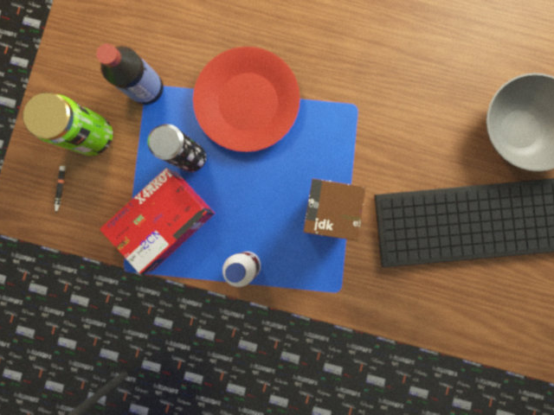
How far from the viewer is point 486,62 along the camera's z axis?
0.670 meters

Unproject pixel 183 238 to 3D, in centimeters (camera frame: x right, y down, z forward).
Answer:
(-15.9, 5.3, 66.6)

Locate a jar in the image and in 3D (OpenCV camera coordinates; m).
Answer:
(67,124), at (-0.312, -0.125, 0.597)

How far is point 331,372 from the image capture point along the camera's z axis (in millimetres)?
1499

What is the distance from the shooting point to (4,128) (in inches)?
65.69

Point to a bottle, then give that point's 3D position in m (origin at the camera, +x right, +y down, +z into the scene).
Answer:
[241,269], at (-0.052, 0.094, 0.580)

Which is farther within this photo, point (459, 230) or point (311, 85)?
point (311, 85)

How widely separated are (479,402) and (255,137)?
4.729ft

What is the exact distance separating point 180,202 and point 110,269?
1110mm

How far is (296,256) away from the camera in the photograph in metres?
0.680

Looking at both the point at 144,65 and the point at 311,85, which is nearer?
the point at 144,65

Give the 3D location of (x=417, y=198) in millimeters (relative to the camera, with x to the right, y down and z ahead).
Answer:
(248, -16, 651)

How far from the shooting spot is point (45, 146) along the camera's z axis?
732 mm

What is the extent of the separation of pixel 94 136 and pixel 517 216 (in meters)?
0.738

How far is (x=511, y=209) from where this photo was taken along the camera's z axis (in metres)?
0.636

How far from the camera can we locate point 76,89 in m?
0.733

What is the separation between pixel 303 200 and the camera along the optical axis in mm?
685

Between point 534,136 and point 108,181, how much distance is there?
0.777 m

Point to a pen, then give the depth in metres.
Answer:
[60, 187], 0.717 metres
